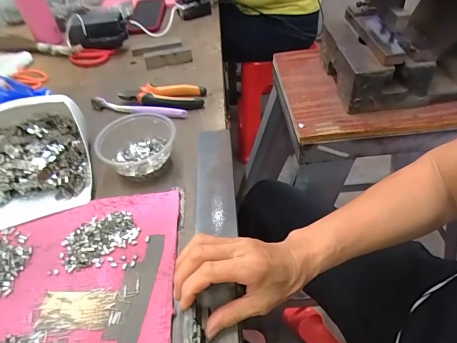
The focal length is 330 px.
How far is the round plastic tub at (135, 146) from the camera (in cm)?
47.0
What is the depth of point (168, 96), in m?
0.572
